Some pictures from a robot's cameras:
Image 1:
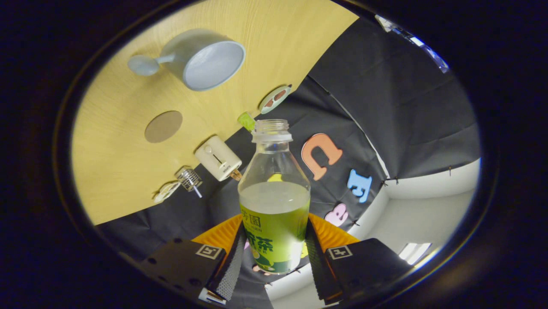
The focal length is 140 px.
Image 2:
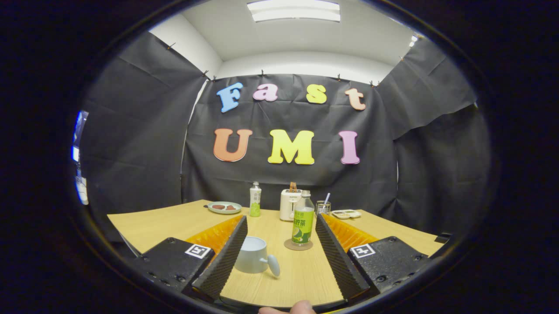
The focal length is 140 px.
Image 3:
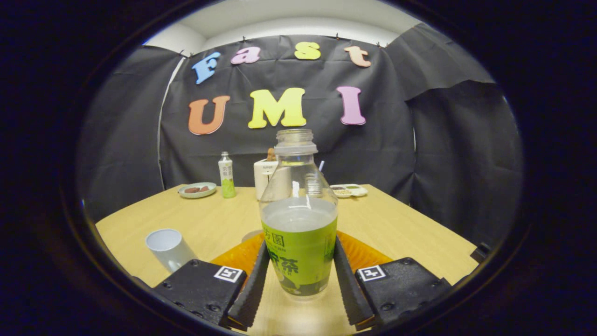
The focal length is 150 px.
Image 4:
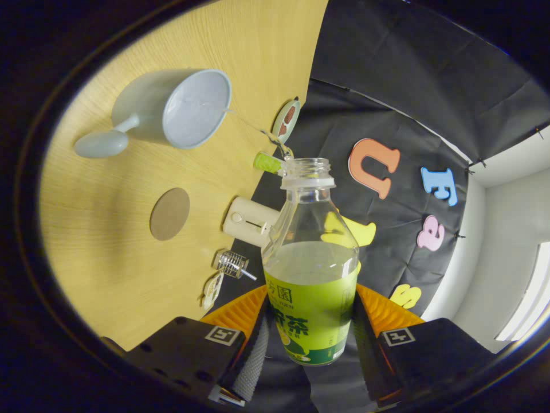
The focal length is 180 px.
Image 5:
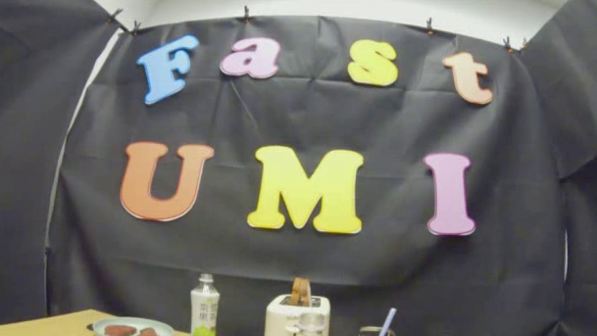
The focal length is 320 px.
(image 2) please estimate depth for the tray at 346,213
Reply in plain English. It's about 70.5 cm away.
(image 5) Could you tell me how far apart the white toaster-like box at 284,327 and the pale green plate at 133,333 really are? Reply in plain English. I'd say 39.5 cm.
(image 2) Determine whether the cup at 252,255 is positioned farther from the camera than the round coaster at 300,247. no
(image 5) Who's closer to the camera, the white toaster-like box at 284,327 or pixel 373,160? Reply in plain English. That would be the white toaster-like box at 284,327.
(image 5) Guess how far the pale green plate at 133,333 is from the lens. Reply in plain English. Roughly 57.8 cm from the viewpoint.
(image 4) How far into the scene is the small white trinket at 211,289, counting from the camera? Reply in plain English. Looks like 70.8 cm.
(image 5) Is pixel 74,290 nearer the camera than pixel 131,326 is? no
